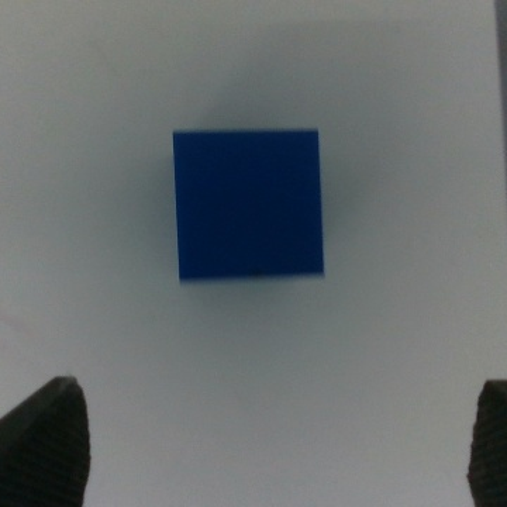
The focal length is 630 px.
[request] What width must the gripper clear to close on the blue cube? I need it in inches. Just the number.
[reply] 2.0
[request] How much distance separates the camera from the blue cube? I need it in inches. Just the number.
[reply] 8.7
